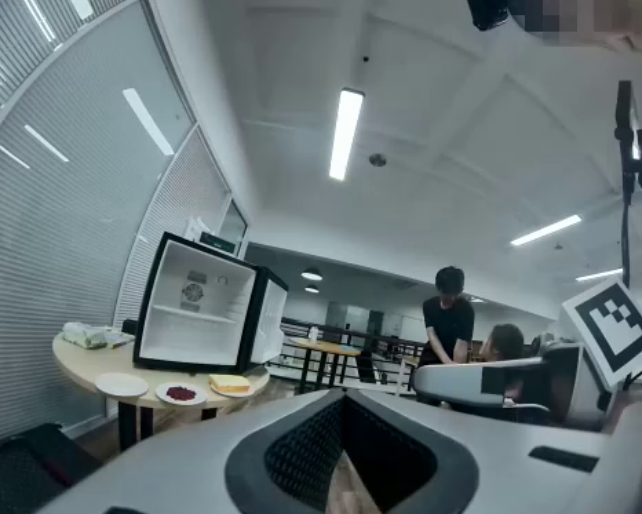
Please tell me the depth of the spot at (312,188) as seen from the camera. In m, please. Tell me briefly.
The camera is 3.83m from the spot at (312,188).
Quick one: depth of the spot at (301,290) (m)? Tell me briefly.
Looks like 4.66m.
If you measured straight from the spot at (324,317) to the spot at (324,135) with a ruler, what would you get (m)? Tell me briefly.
Around 3.48m.
